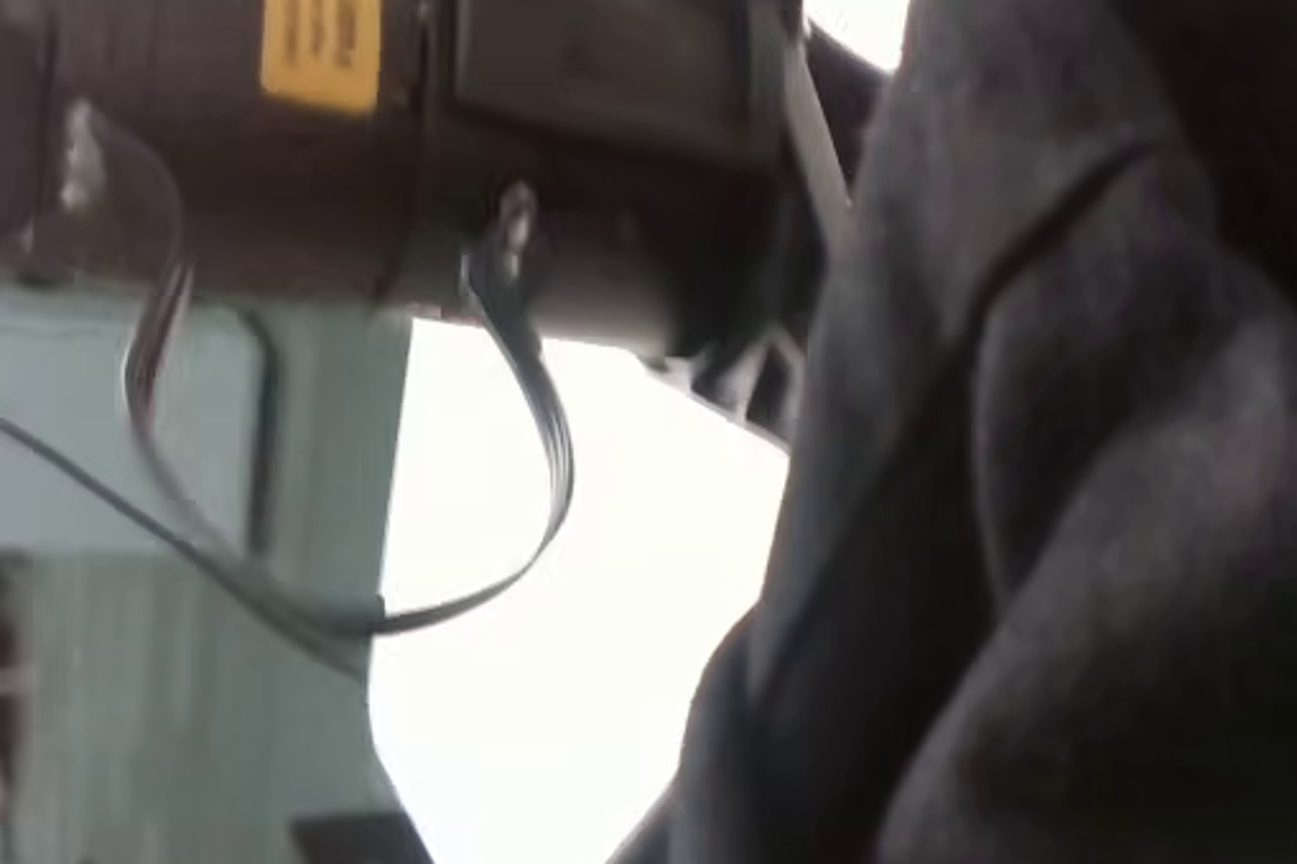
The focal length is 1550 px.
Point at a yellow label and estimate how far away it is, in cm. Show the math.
Pixel: (322, 19)
Edges: (263, 22), (380, 22)
Size in pixels = 380 - 263 = 117 px
Real size ≈ 1.5 cm
Depth = focal length * real size / size in pixels = 1550 * 1.5 / 117 = 19.9 cm
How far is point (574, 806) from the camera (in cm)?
51.8
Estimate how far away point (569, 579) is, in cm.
51.1
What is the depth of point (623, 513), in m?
0.473
